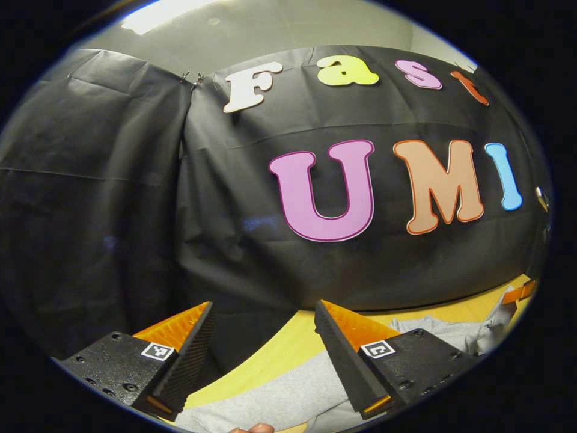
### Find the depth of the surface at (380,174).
Roughly 51.1 centimeters from the viewpoint.

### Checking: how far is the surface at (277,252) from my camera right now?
Around 62.4 centimeters.

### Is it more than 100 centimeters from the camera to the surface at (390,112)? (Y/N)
N

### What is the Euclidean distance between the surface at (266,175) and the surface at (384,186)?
Estimated: 37.4 centimeters.

